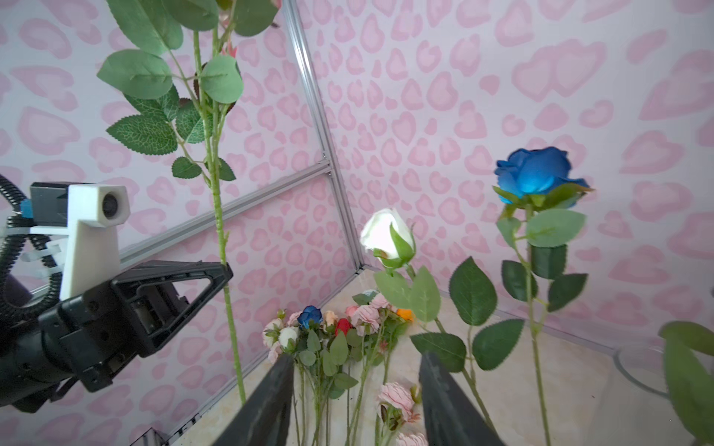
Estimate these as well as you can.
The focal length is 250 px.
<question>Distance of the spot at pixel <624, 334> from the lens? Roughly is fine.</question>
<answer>49 centimetres</answer>
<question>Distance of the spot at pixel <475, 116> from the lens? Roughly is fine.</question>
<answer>52 centimetres</answer>
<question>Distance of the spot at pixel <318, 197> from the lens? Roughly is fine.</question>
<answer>87 centimetres</answer>
